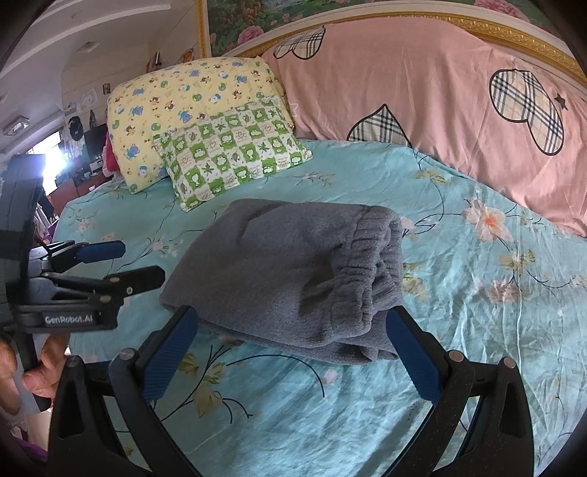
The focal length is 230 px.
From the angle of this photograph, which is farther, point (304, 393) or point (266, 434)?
point (304, 393)

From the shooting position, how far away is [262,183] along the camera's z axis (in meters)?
0.486

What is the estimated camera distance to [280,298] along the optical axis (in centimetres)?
16.9

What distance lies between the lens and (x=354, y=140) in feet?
1.713

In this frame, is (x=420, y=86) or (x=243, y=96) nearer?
(x=420, y=86)

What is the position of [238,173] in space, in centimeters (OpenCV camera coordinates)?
(-12.4, -16.0, 50.0)

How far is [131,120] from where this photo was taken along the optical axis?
1.322ft

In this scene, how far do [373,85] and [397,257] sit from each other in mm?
432

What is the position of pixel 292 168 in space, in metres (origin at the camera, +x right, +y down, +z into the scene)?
(0.003, -0.179, 0.533)

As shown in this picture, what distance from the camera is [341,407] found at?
142 mm

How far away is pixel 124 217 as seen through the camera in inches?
16.73

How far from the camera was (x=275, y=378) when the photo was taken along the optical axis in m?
0.168

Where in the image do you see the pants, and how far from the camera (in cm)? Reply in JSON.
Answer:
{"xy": [286, 272], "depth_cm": 18.6}

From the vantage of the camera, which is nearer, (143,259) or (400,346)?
(400,346)

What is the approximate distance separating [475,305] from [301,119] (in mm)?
605

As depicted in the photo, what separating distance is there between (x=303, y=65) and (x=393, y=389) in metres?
0.680

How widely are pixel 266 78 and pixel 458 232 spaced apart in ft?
2.116

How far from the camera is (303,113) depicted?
562 millimetres
